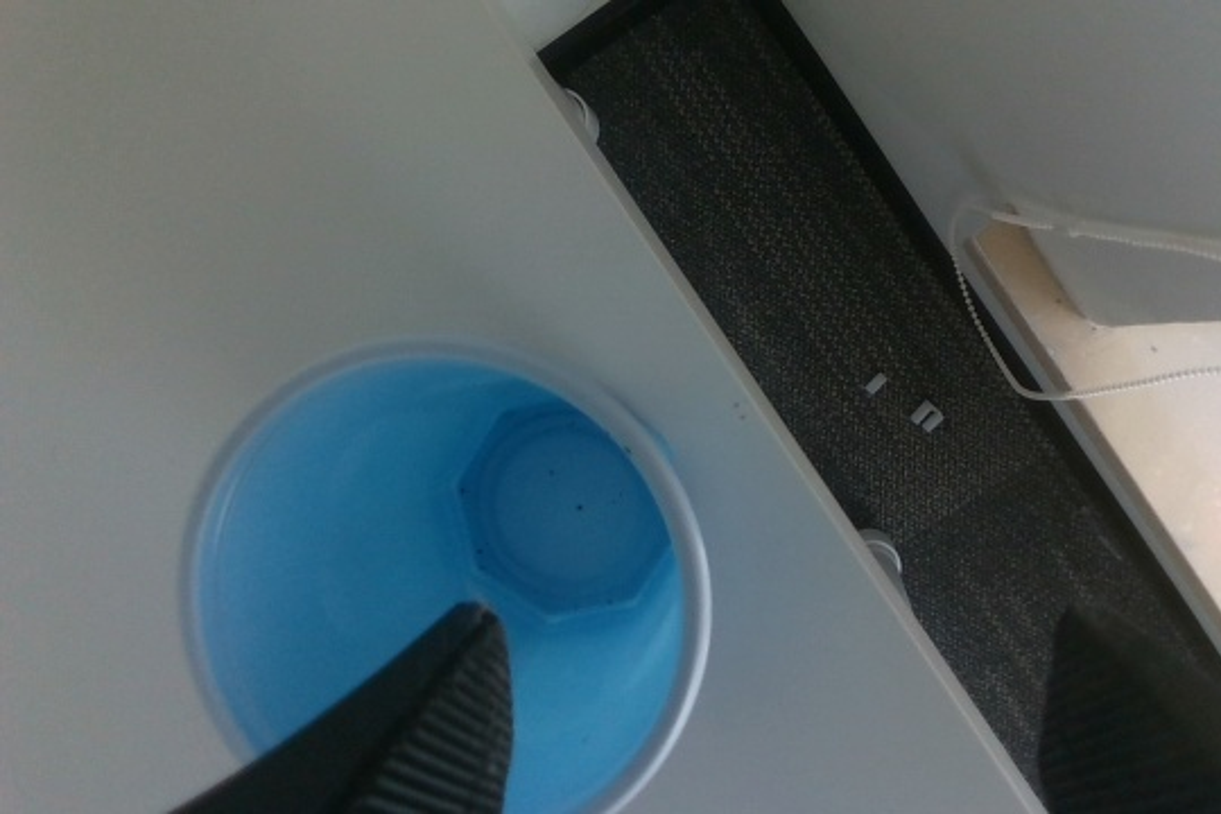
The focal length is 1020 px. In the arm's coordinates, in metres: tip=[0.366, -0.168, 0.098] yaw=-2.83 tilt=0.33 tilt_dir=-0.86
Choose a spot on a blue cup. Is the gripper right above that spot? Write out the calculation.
Blue cup: pixel (340, 543)
Where the gripper would land: (815, 533)
Error right in the image ~ -0.082 m
Error up in the image ~ 0.003 m
Image right, in the arm's axes = (cos(yaw), sin(yaw)) = (cos(-2.83), sin(-2.83)) = (-0.952, -0.307)
Image up, in the arm's axes = (-sin(yaw), cos(yaw)) = (0.307, -0.952)
Move = error right * image right + error up * image up = -0.082 * (-0.952, -0.307) + 0.003 * (0.307, -0.952) = (0.079, 0.022) m
New position = tip + move = (0.366, -0.168) + (0.079, 0.022) = (0.445, -0.146) m
Distance to move = sqrt(0.079**2 + 0.022**2) = 0.082 m
Lined up (within 0.02 m)? 0.082 >= 0.02, so no
